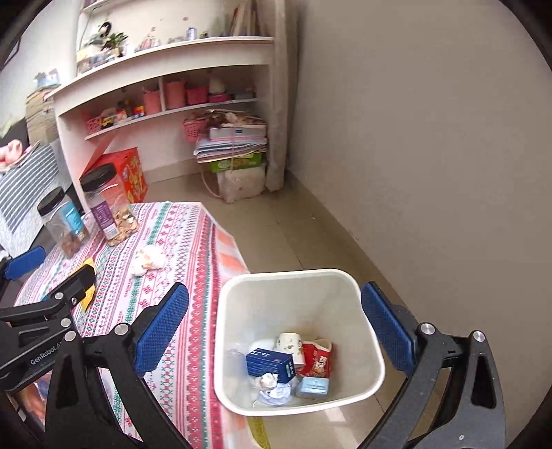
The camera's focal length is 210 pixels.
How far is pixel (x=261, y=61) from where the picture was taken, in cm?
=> Around 66.5 centimetres.
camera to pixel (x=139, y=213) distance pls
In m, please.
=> Around 0.467 metres.
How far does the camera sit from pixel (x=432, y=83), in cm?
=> Around 26.9 centimetres.
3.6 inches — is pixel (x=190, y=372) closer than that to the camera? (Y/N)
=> N.
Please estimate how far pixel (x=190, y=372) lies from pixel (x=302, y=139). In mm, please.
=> Around 900 millimetres.
